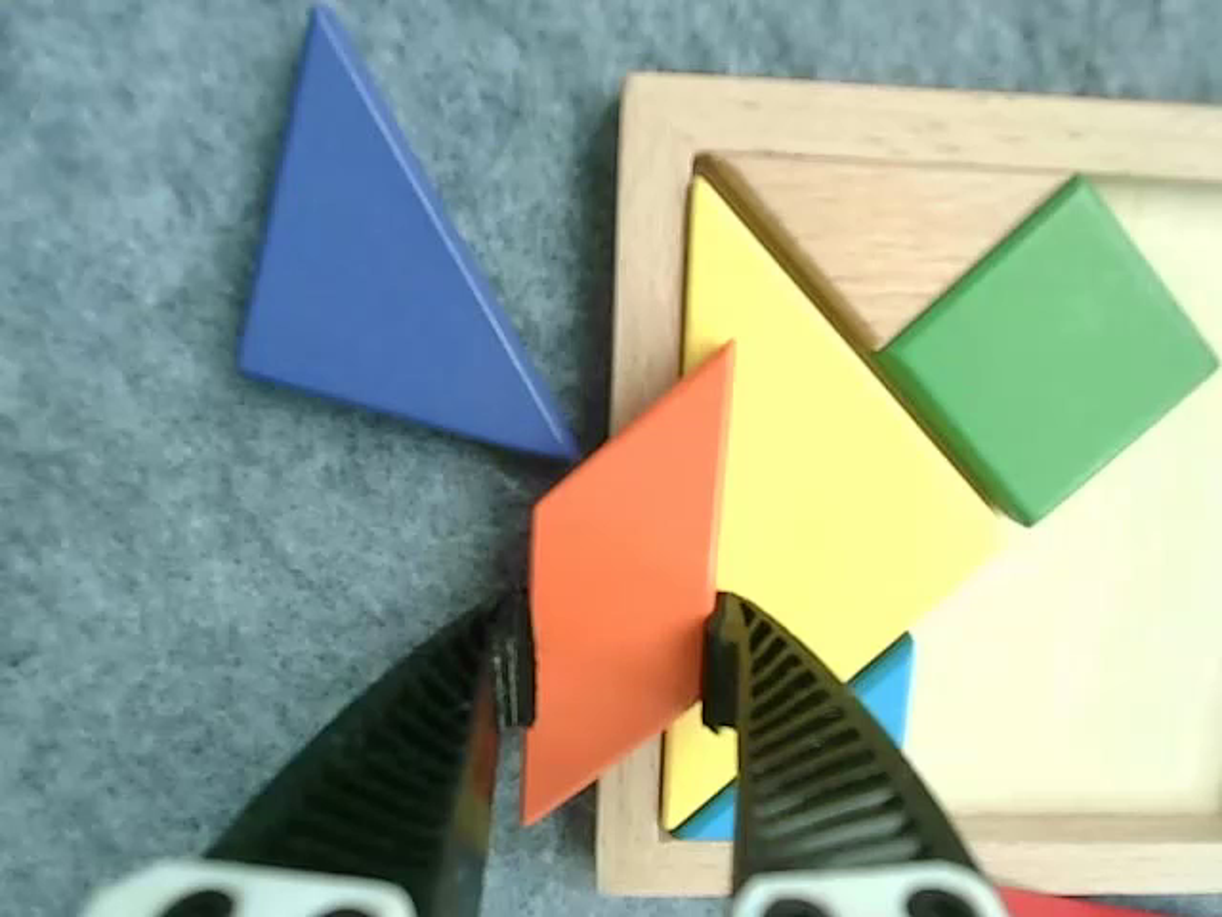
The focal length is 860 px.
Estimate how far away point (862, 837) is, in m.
0.08
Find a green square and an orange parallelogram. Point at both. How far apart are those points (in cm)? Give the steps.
Green square: at (1049, 344), depth ≈ 11.8 cm
Orange parallelogram: at (631, 518), depth ≈ 11.0 cm
Gap across the image ≈ 6.2 cm
Depth gap = 11.8 − 11.0 = 0.8 cm
Total distance = √(gap across the image² + depth gap²) = √(6.2² + 0.8²) = 6.3 cm
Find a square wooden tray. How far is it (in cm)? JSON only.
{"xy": [650, 251], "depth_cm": 11.3}
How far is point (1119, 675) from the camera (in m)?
0.14
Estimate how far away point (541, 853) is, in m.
0.14
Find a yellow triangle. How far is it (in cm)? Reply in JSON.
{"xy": [821, 497], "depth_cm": 12.1}
